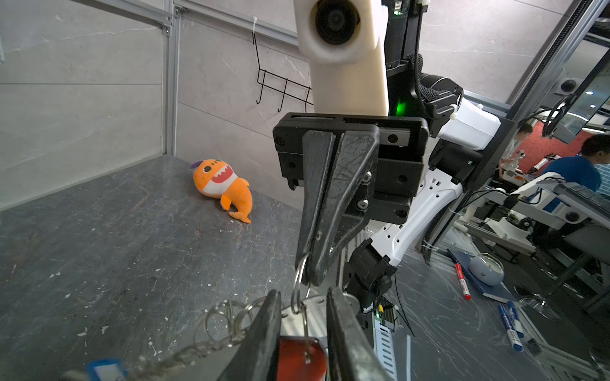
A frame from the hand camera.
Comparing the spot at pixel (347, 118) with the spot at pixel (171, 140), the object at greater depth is the spot at pixel (171, 140).
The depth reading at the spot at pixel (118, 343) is 12.5 inches.
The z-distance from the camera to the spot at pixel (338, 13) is 3.5 inches.
